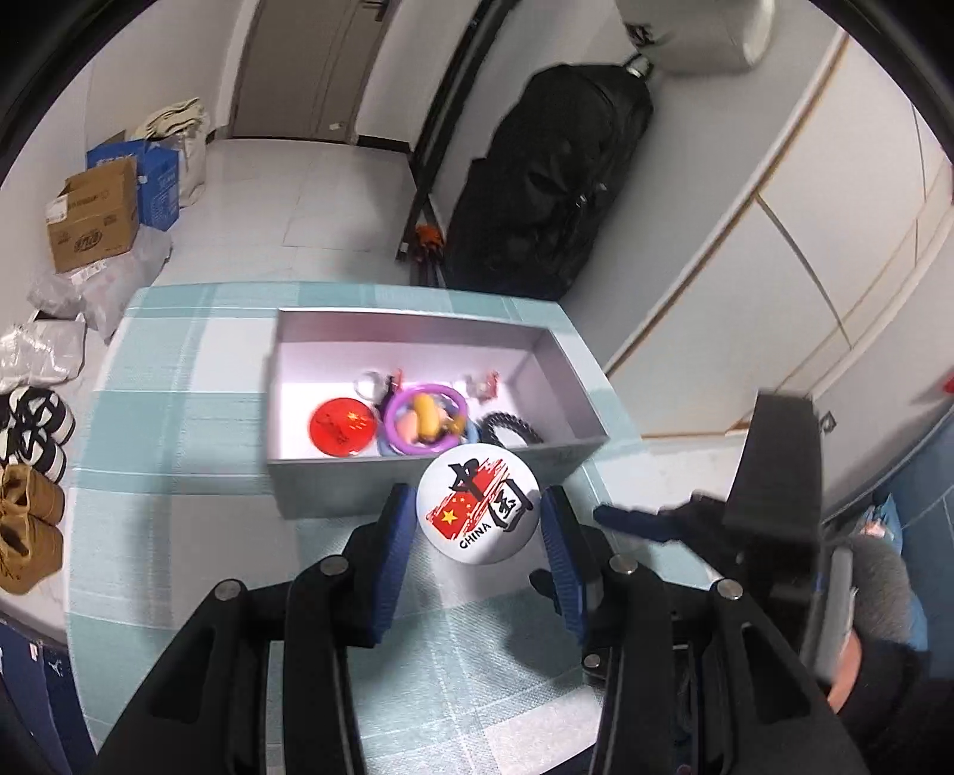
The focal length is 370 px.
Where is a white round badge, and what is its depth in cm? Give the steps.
Location: (478, 496)
Endpoints: (478, 443), (478, 563)
Size in pixels = 563 − 443 = 120 px
Real size ≈ 4.1 cm
Distance from the camera = focal length × real size / size in pixels = 370 × 4.1 / 120 = 12.6 cm
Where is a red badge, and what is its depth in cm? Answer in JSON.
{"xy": [343, 426], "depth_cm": 21.1}
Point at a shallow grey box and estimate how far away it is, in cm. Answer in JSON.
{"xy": [322, 351], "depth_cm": 21.0}
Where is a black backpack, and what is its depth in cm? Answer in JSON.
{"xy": [535, 202], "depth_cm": 43.4}
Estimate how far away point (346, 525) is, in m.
0.182
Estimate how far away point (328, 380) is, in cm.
23.0
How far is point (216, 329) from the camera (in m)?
0.221
